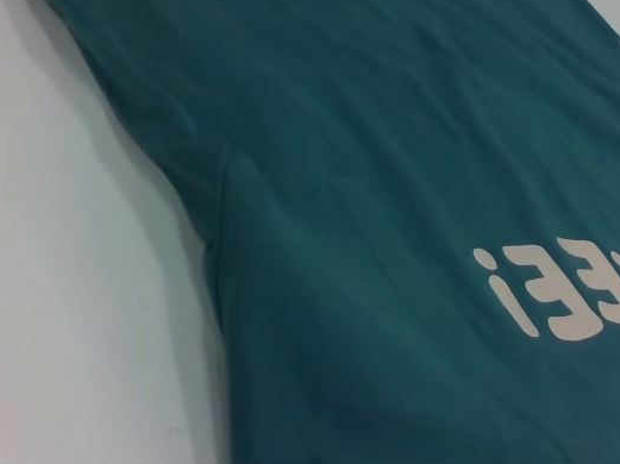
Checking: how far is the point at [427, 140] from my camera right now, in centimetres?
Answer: approximately 39.2 centimetres
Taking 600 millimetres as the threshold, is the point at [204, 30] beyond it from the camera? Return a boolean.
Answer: false
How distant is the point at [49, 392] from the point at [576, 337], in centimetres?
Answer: approximately 23.0 centimetres
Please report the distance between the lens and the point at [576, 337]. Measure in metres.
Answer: approximately 0.333 metres
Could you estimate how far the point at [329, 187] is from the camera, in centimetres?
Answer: approximately 32.5 centimetres
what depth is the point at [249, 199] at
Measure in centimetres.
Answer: approximately 27.0 centimetres
